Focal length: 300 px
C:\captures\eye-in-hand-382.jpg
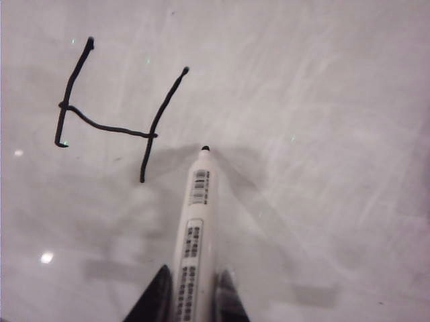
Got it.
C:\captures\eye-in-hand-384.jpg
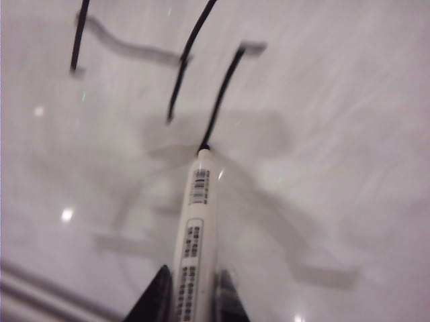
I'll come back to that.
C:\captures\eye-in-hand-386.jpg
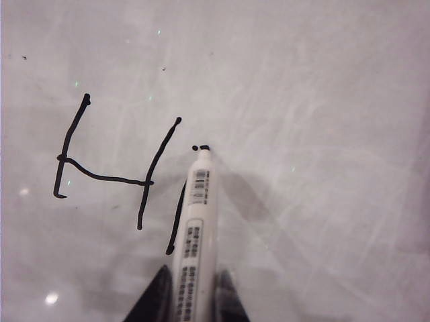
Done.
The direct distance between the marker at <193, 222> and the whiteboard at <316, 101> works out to ninety-one millimetres.
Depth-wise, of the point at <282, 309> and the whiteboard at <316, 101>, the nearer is the whiteboard at <316, 101>.
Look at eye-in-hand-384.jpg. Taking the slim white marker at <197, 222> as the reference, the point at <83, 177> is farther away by ninety-four millimetres.
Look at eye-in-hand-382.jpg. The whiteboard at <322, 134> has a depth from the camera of one hundred sixty-seven millimetres.
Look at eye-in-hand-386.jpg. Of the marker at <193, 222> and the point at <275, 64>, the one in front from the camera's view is the marker at <193, 222>.
